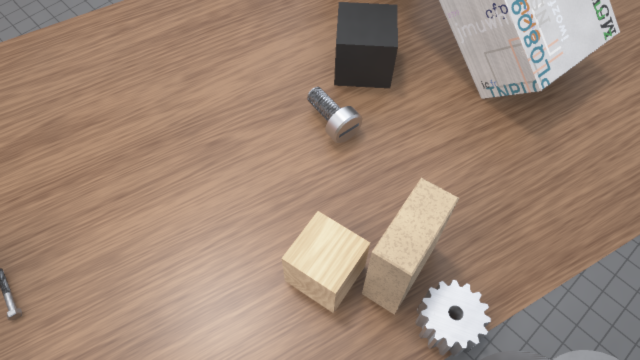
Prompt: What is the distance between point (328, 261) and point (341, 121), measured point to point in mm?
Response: 93mm

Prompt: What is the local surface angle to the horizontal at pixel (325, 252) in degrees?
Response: 0°

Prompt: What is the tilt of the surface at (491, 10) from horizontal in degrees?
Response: 90°

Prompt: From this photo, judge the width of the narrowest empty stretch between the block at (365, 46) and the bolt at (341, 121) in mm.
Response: 16mm

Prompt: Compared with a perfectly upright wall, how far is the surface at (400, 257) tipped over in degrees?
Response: 90°

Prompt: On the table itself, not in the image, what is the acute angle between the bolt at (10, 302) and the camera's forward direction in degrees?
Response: 34°

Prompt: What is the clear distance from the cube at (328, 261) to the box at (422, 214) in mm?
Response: 7mm

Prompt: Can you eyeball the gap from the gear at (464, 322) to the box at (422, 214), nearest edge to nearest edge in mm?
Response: 8mm

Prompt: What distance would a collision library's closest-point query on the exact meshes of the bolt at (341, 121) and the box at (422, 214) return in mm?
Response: 67mm

